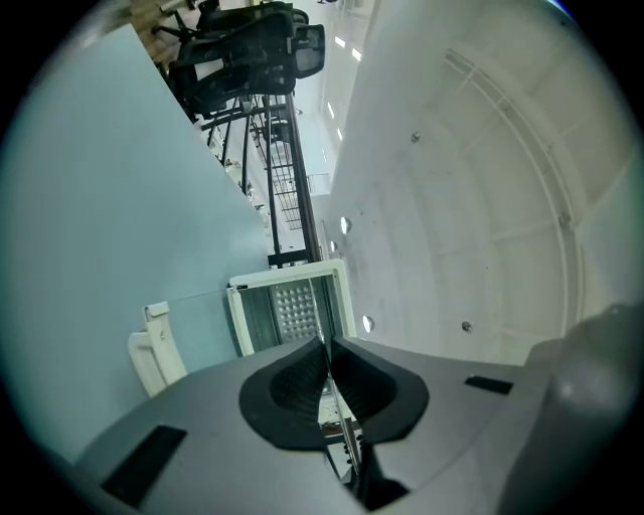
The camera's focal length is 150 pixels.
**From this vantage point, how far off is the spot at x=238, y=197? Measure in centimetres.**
43 centimetres

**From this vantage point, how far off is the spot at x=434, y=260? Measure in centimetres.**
275 centimetres

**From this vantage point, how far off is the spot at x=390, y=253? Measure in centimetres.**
399 centimetres

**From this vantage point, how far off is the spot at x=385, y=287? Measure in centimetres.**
436 centimetres

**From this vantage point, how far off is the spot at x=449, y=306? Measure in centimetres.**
248 centimetres

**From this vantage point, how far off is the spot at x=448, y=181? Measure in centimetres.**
203 centimetres

